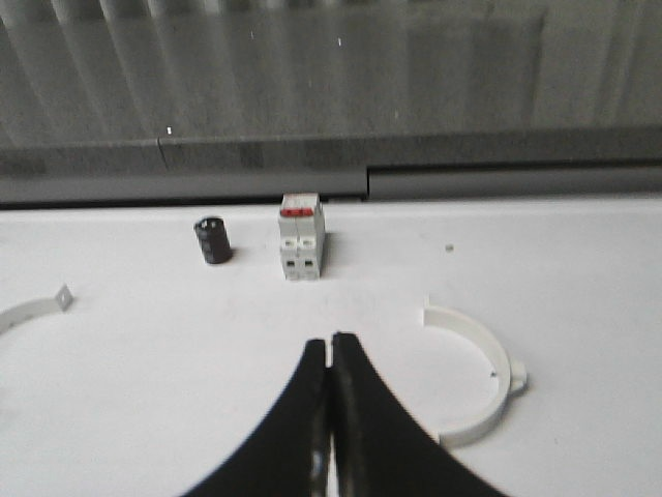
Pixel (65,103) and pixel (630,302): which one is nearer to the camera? Pixel (630,302).
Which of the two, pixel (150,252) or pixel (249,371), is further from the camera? Pixel (150,252).
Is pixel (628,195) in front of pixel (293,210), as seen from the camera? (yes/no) No.
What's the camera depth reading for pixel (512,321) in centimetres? Roughly 44.5 cm.
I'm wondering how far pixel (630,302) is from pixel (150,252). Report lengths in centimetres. Roughly 47.6 cm.
